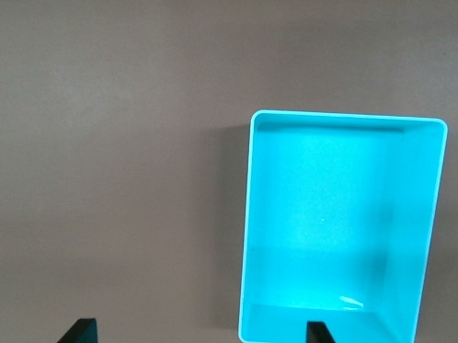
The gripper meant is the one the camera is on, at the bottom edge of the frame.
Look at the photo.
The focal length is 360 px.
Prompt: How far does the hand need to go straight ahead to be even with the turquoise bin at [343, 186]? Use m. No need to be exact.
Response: 0.39 meters

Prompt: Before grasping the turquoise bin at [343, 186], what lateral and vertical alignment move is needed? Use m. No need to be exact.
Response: 0.19 meters to the right / 0.04 meters up

